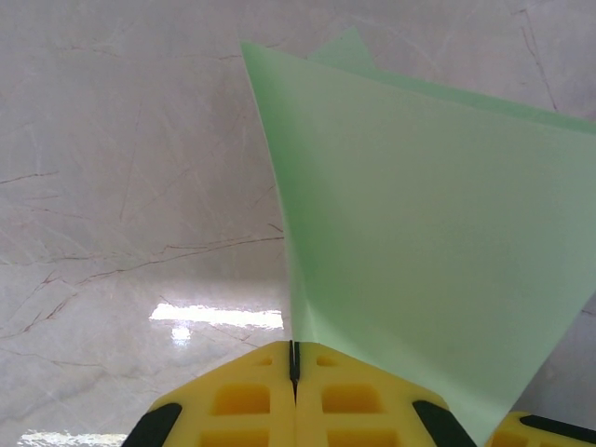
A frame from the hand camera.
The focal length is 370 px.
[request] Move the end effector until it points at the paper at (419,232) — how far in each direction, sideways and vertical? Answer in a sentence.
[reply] The lateral and vertical move bringing the gripper in line with the paper at (419,232) is 3.9 centimeters right and 1.9 centimeters up.
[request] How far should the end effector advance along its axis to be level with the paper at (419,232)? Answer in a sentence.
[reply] Along the tool axis, the paper at (419,232) sits beyond the tool tip by 3.5 centimeters.
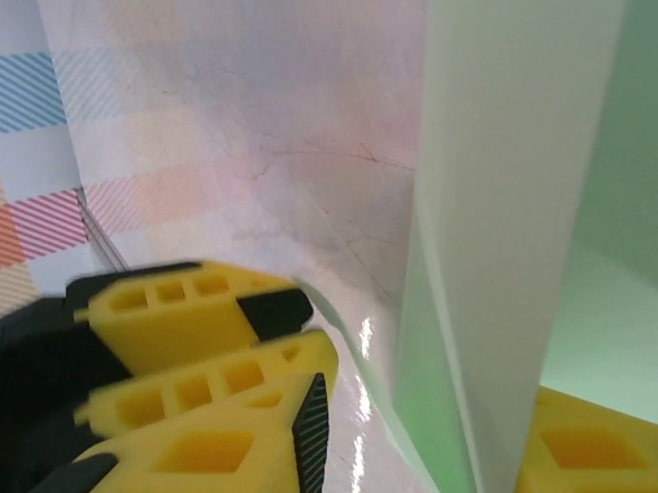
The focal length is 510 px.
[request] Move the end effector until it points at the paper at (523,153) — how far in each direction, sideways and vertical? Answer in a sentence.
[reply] The lateral and vertical move bringing the gripper in line with the paper at (523,153) is 2.9 centimeters right and 3.3 centimeters up.
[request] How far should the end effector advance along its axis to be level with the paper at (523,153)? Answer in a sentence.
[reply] Along the tool axis, the paper at (523,153) sits beyond the tool tip by 4.0 centimeters.
